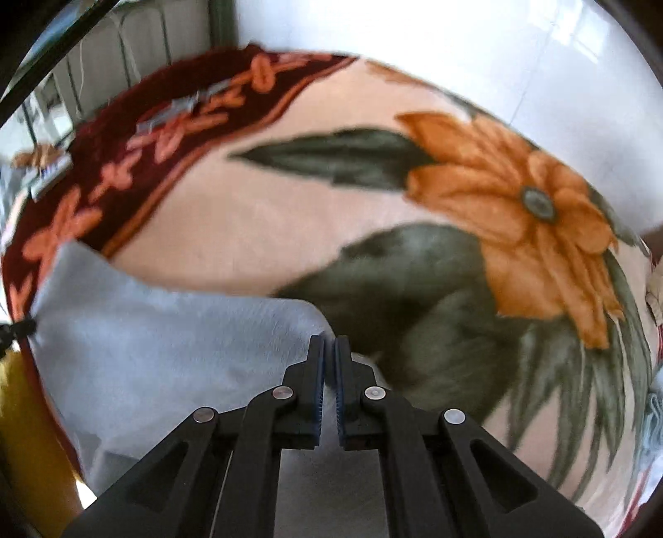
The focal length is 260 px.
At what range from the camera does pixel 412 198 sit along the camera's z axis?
249mm

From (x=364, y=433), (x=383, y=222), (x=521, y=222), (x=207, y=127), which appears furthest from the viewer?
(x=207, y=127)

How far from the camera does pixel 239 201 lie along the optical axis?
0.723 ft

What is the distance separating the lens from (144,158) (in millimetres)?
259

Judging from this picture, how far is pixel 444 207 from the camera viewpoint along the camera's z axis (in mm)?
256

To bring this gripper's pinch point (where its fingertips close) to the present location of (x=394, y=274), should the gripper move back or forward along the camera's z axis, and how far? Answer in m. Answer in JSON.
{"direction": "forward", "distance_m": 0.060}

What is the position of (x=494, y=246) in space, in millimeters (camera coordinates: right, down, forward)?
(169, -33, 225)

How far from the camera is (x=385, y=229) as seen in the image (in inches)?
8.38

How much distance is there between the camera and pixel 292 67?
1.277 feet

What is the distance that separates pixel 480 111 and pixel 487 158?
8.62 inches

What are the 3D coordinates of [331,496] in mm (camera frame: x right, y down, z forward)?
(0, 115, 98)

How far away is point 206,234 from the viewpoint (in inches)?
7.81

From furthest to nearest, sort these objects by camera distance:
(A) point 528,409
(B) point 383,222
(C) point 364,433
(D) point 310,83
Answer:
(D) point 310,83 > (B) point 383,222 > (A) point 528,409 > (C) point 364,433

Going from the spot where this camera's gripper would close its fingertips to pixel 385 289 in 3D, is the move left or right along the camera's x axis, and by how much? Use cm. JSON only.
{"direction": "right", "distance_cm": 3.8}

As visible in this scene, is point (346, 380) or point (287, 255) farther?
point (287, 255)

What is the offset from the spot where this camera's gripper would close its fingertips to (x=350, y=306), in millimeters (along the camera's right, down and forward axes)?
(12, -17, 44)

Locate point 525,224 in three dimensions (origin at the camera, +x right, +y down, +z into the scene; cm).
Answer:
(26.1, -7.2, 26.7)

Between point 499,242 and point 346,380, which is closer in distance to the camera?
point 346,380

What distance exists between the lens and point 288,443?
0.204ft

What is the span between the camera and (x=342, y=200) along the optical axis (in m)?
0.230

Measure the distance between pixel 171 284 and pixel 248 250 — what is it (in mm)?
70

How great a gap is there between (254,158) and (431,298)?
23.8 centimetres

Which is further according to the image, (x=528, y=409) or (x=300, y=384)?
(x=528, y=409)

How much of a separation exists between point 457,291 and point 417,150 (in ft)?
0.761

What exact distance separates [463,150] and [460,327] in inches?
11.84

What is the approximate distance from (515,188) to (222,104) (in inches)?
19.72

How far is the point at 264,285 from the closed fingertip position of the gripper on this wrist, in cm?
7.6
